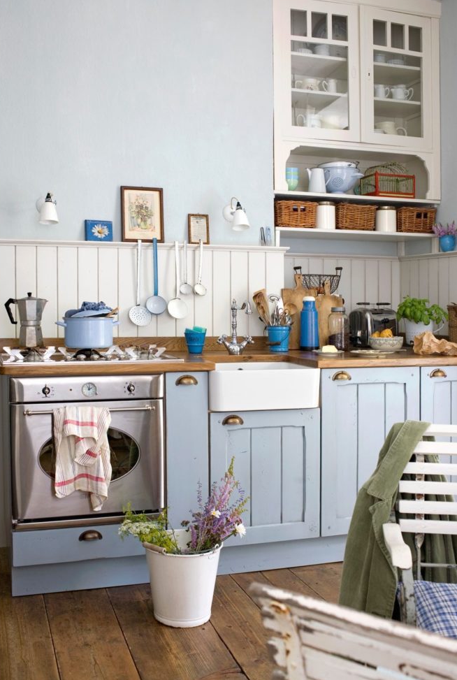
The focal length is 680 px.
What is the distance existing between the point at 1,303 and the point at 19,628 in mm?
1457

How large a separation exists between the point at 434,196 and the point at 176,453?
2.16m

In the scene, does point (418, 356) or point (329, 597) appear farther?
point (418, 356)

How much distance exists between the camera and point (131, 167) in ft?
10.9

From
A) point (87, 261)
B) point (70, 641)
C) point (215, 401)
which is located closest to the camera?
point (70, 641)

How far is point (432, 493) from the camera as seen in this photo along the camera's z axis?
1708 millimetres

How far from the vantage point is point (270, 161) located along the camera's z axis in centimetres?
353

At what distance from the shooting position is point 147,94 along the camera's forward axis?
3.34 metres

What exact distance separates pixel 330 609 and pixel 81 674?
163cm

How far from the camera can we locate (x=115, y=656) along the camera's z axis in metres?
2.16

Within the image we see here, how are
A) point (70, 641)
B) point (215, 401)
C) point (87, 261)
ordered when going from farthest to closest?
1. point (87, 261)
2. point (215, 401)
3. point (70, 641)

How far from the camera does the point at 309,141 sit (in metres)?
3.57

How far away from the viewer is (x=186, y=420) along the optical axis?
2.75m

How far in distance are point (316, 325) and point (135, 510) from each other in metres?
1.37

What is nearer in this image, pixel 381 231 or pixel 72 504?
pixel 72 504

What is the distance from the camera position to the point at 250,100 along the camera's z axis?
11.4ft

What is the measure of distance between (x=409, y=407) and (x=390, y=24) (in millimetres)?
2142

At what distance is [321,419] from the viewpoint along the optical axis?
9.48 feet

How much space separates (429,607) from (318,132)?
266 cm

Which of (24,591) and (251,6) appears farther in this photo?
(251,6)

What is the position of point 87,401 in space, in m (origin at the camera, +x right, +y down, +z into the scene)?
(-0.54, 0.24, 2.62)

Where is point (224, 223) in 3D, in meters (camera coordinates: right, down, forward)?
(-0.02, -0.60, 3.49)

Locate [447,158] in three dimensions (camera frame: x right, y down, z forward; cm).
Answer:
(121, -101, 376)
